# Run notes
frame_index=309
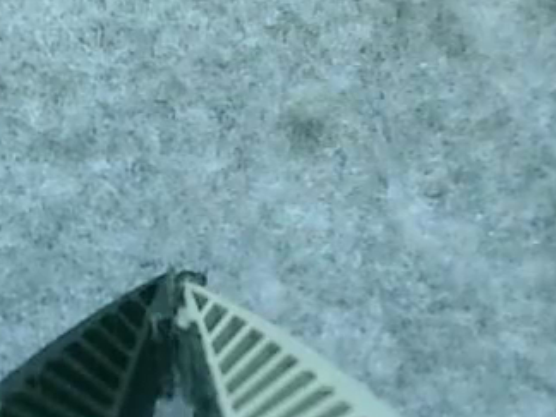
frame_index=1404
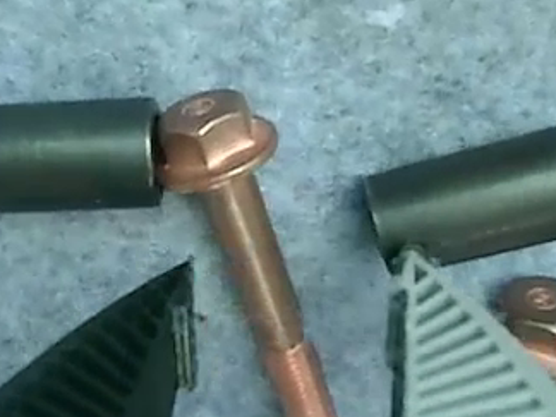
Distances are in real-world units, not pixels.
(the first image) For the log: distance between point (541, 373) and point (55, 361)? 0.081 m
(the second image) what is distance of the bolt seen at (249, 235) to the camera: 0.126 m
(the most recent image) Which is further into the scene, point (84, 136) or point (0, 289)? point (0, 289)
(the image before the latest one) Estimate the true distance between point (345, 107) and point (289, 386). 0.056 m
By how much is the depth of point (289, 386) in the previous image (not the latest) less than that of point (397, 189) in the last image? 0.022 m
